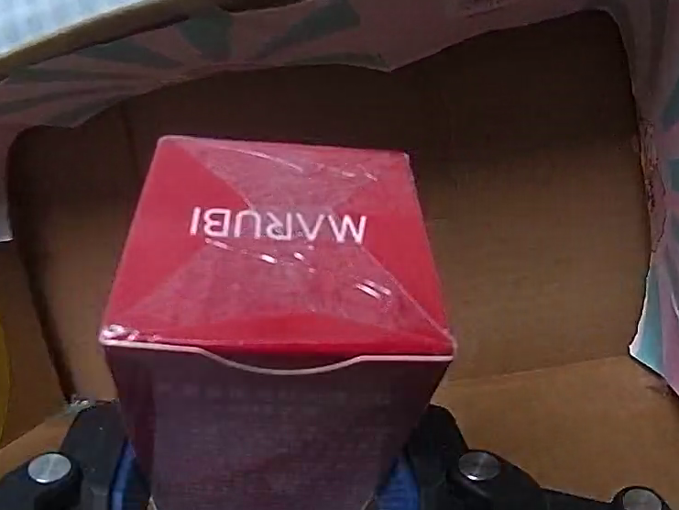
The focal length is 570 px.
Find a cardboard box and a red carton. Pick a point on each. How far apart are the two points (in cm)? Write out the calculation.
Cardboard box: at (514, 127), depth ≈ 18.8 cm
Red carton: at (275, 334), depth ≈ 6.7 cm
Gap in the image plane ≈ 10.3 cm
Depth gap = 18.8 - 6.7 = 12.1 cm
Straight-line distance = √(gap in the image plane² + depth gap²) = √(10.3² + 12.1²) = 15.9 cm
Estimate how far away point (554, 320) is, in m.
0.193
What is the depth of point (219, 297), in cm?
7.1
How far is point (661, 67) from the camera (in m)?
0.134
